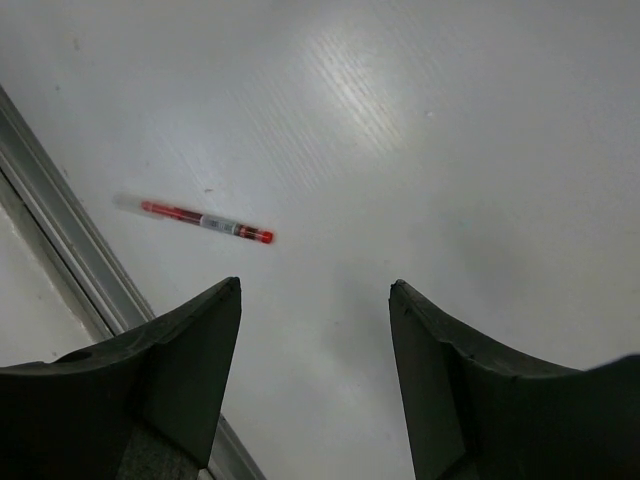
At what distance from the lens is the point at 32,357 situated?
36.8 cm

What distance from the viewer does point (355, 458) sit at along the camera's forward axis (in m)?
0.32

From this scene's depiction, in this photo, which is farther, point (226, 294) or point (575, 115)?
point (575, 115)

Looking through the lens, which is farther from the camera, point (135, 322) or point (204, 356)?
point (135, 322)

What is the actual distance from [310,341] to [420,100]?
0.653 feet

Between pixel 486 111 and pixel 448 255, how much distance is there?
0.10m

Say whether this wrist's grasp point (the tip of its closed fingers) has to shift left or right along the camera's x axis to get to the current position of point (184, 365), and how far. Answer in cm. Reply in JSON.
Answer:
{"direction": "left", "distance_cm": 2.8}

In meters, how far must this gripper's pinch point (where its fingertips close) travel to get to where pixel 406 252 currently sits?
0.15

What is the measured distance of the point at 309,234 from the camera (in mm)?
301

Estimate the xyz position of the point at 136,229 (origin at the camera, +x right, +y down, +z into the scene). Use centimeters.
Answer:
(-16.4, -0.7, 33.2)

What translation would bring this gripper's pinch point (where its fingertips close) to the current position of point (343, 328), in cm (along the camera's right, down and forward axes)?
(1.7, 5.2, 15.7)

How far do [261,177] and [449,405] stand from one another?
0.25m

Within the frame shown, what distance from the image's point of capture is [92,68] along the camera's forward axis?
320 millimetres

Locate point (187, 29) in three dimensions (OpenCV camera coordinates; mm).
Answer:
(-108, -159, 298)

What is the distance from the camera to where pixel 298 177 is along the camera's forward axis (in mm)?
297

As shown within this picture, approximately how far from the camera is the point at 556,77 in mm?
252

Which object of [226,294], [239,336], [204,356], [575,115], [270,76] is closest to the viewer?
[204,356]

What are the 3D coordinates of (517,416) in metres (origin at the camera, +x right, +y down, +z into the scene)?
(0.025, 0.023, 0.051)

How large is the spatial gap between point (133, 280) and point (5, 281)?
13.1cm

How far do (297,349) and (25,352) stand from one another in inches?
10.59

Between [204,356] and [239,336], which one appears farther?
[239,336]

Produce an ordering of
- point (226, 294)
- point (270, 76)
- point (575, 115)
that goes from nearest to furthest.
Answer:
point (226, 294), point (575, 115), point (270, 76)

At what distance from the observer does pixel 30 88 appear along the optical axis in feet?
1.10

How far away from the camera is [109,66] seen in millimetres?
316

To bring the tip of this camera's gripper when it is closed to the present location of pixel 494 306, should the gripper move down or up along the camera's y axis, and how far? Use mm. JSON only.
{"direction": "down", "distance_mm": 31}

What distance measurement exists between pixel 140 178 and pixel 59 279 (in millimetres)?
127

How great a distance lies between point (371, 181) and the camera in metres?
0.29
